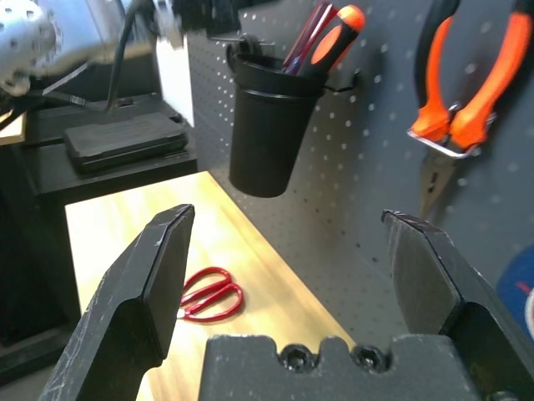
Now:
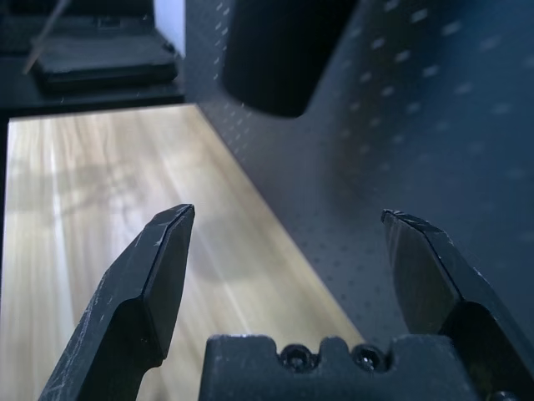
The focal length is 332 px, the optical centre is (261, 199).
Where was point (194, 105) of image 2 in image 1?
[206, 173]
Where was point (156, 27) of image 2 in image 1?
[164, 99]
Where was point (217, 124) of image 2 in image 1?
[227, 186]
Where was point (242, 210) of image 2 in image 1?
[254, 256]
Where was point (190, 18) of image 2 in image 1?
[197, 106]
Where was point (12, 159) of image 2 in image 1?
[74, 236]
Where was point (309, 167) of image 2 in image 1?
[299, 218]
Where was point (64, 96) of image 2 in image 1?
[97, 174]
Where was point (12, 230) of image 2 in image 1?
[84, 290]
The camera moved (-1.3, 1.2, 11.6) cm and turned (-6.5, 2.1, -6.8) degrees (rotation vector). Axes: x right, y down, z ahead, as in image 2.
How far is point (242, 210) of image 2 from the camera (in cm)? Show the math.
In image 1: (254, 256)
Lens distortion: small
Without the rotation = (254, 256) rotated by (6.5, -2.1, 6.8) degrees = (238, 216)
Shift in y = 216 − 210 = 6 px, too small to triangulate
Estimated depth ≈ 42.2 cm
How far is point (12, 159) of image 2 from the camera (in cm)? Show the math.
In image 1: (74, 236)
Lens distortion: small
Without the rotation = (74, 236) rotated by (6.5, -2.1, 6.8) degrees = (57, 175)
Shift in x = 57 − 12 = 45 px
Pixels from centre = 57 − 261 = -204 px
Depth = (focal length × move right − pixels from centre × move ahead) ÷ shift = (332 × (-1.3) − (-204) × 11.6) ÷ 45 = (-431.6 − (-2366.4)) ÷ 45 = 1934.8 ÷ 45 = 43.0 cm
